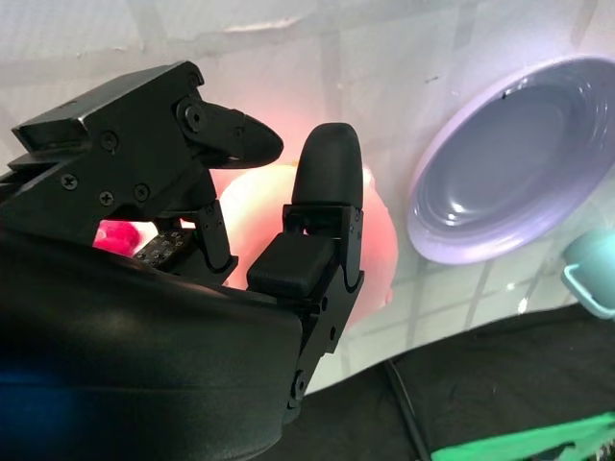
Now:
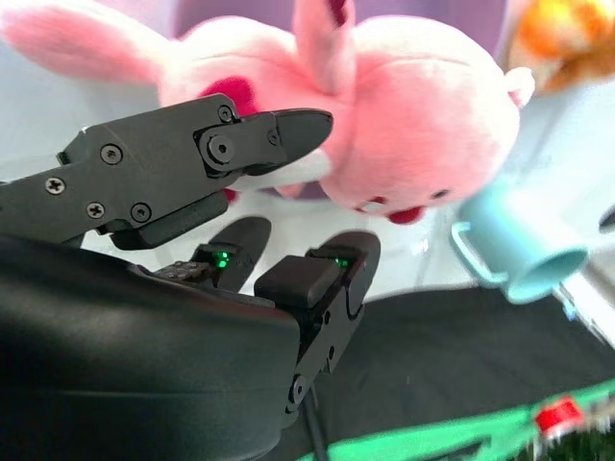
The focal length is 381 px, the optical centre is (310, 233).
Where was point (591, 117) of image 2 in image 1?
out of view
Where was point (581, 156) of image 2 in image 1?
out of view
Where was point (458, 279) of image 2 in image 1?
[552, 302]
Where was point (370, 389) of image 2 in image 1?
[461, 400]
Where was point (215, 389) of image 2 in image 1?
on the gripper
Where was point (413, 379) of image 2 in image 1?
[500, 390]
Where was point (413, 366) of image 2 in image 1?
[498, 377]
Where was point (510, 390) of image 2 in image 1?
[594, 397]
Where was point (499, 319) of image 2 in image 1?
[574, 330]
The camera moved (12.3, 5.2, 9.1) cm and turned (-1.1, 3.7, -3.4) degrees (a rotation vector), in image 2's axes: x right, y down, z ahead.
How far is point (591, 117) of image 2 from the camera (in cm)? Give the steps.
In image 1: out of view, so can't triangulate
Depth: about 33.8 cm
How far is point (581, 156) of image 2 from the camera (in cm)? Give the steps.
In image 1: out of view, so can't triangulate
Depth: about 37.3 cm
